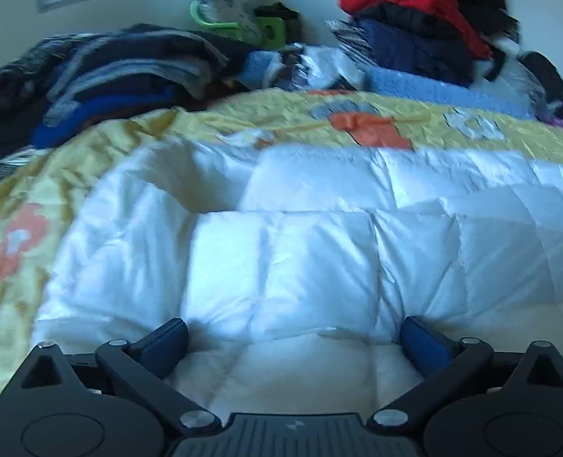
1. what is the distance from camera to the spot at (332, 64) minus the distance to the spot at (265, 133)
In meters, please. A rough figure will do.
~0.23 metres
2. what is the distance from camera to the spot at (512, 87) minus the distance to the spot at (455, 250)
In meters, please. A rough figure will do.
~0.95 metres
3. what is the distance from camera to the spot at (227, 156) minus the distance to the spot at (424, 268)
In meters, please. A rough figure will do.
~0.10 metres
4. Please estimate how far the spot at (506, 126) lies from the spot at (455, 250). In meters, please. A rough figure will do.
~0.41 metres
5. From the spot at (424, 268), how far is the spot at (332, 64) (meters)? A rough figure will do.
~0.52 metres
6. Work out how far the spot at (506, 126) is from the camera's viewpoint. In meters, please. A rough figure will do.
~0.40 metres
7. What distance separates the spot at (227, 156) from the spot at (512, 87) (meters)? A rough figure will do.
~1.47 metres
